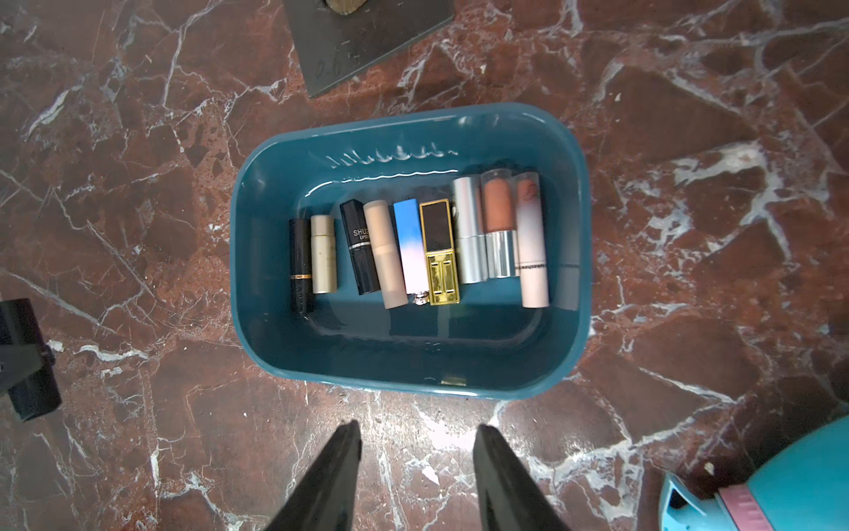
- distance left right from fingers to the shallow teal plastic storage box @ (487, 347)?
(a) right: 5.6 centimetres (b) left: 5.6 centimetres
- a
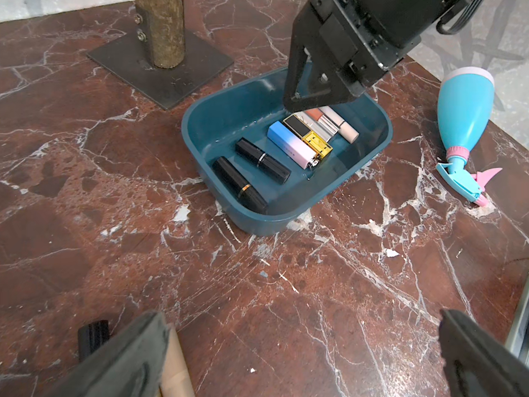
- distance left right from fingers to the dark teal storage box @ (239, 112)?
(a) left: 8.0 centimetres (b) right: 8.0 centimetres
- a
